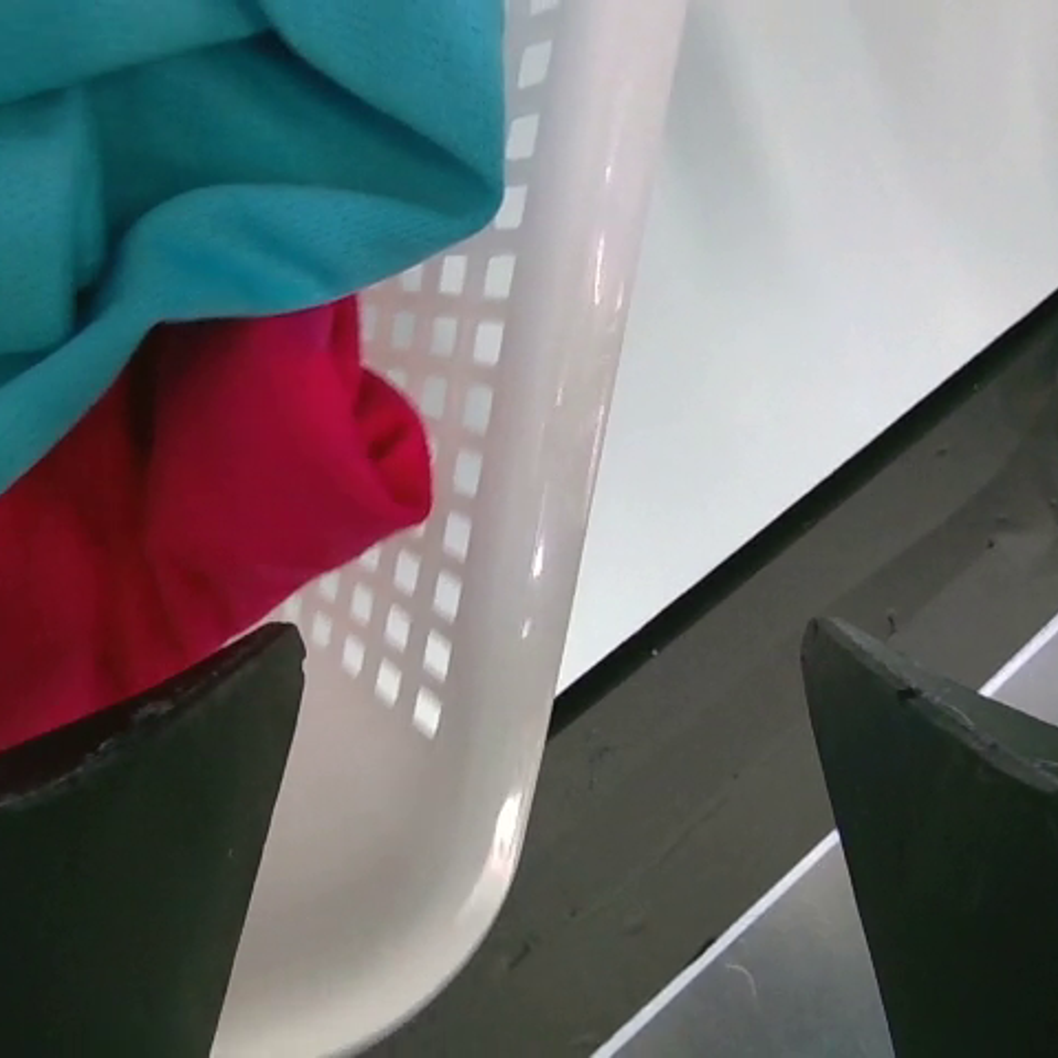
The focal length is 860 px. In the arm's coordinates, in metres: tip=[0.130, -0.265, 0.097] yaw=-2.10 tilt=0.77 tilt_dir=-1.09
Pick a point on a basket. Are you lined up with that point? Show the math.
Basket: at (433, 638)
Going straight down, the gripper lands at: (397, 528)
Gap right in the image ≈ -0.019 m (as if seen from straight overhead; perspective puts the point's pixel right of the landing spot)
Gap up in the image ≈ 0.001 m
Image right, in the arm's axes = (cos(yaw), sin(yaw)) = (cos(-2.10), sin(-2.10)) = (-0.505, -0.863)
Image up, in the arm's axes = (-sin(yaw), cos(yaw)) = (0.863, -0.505)
Move = gap right · image right + gap up · image up = -0.019 · (-0.505, -0.863) + 0.001 · (0.863, -0.505) = (0.010, 0.016) m
Target = tip + move = (0.130, -0.265) + (0.010, 0.016) = (0.140, -0.249) m
Distance to move = √(0.010² + 0.016²) = 0.019 m
Lined up (within 0.02 m)? 0.019 < 0.02, so yes
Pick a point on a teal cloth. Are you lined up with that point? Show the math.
Teal cloth: at (80, 175)
Going straight down, the gripper lands at: (397, 528)
Gap right in the image ≈ -0.063 m
Gap up in the image ≈ 0.074 m
Image right, in the arm's axes = (cos(yaw), sin(yaw)) = (cos(-2.10), sin(-2.10)) = (-0.505, -0.863)
Image up, in the arm's axes = (-sin(yaw), cos(yaw)) = (0.863, -0.505)
Move = gap right · image right + gap up · image up = -0.063 · (-0.505, -0.863) + 0.074 · (0.863, -0.505) = (0.096, 0.017) m
Target = tip + move = (0.130, -0.265) + (0.096, 0.017) = (0.226, -0.248) m
Distance to move = √(0.096² + 0.017²) = 0.097 m
Lined up (within 0.02 m)? 0.097 ≥ 0.02, so no
